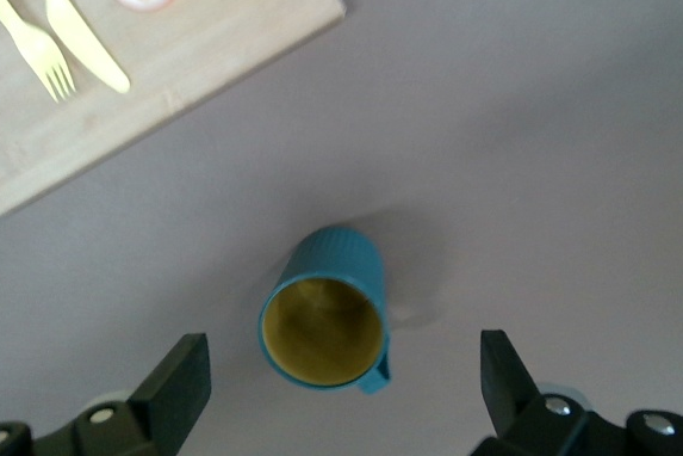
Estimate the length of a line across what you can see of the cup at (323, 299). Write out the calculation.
Actual size ≈ 11.4 cm
Endpoints: (323, 229), (323, 389)
Size in pixels = 389 - 229 = 160 px
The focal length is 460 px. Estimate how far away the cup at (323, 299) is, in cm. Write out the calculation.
Distance from the camera = focal length · actual size / size in pixels = 460 · 11.4 / 160 = 32.8 cm
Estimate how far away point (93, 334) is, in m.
0.40
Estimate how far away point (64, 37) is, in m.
0.33
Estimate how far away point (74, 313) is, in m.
0.39
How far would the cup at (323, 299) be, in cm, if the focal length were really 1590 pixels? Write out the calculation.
Distance from the camera = focal length · actual size / size in pixels = 1590 · 11.4 / 160 = 113.3 cm
